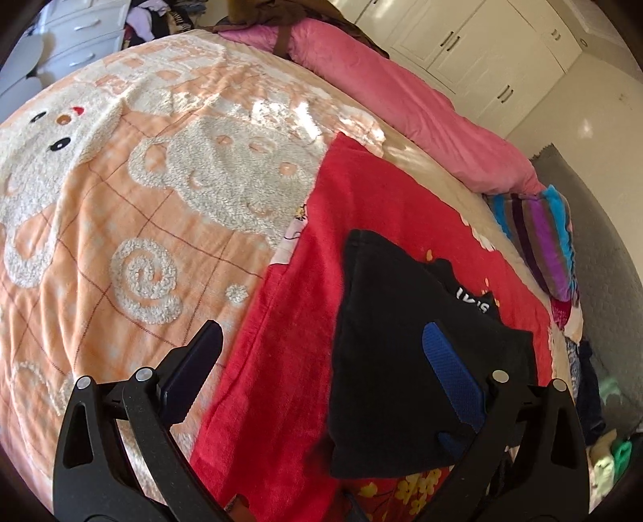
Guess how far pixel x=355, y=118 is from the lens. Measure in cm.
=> 49 centimeters
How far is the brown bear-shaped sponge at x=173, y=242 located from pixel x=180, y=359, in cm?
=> Not found
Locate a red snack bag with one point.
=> Not in frame
